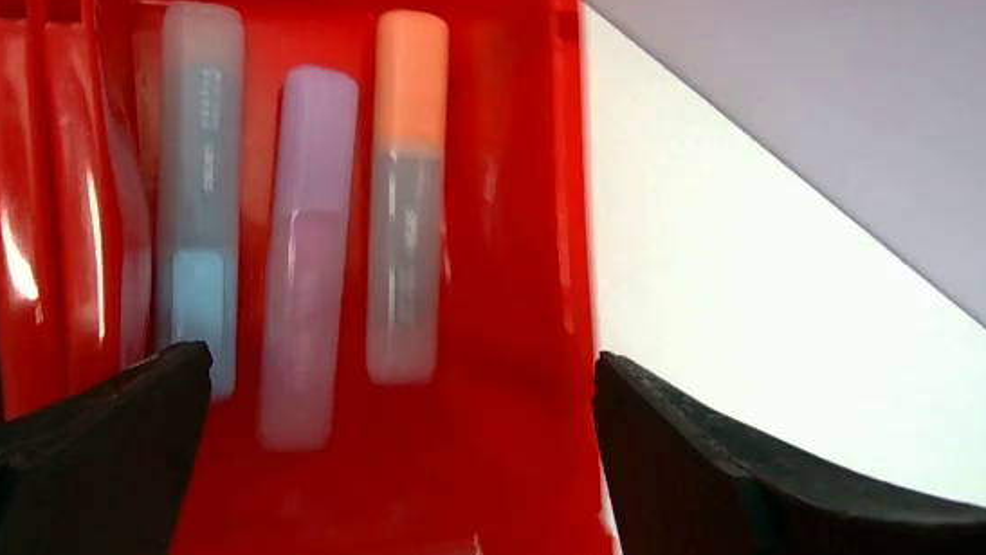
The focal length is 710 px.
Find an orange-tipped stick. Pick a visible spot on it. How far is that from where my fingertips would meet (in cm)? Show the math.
Where the fingertips would meet: pixel (396, 365), depth ≈ 14.9 cm
Orange-tipped stick: pixel (408, 190), depth ≈ 22.4 cm
Ahead = object depth − fingertip depth = 22.4 − 14.9 = 7.5 cm
Right of the fingertips ≈ 0.1 cm
Down from the fingertips ≈ -4.7 cm
Total distance = √(ahead² + right² + down²) = √(7.5² + 0.1² + (-4.7)²) = 8.9 cm
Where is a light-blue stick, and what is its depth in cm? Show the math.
Position in the image: (200, 190)
Edge pixels: (160, 200), (239, 201)
Span in the image = √((239 − 160)² + (201 − 200)²) = 79 px
Actual span ≈ 2.2 cm
Depth = focal length × actual span ÷ span in the image = 710 × 2.2 ÷ 79 = 19.8 cm
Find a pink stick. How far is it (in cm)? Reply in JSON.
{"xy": [309, 253], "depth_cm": 21.8}
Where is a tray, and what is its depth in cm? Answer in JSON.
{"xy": [516, 298], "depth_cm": 19.9}
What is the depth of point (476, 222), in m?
0.222
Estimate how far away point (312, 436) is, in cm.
22.1
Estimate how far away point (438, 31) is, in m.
0.224
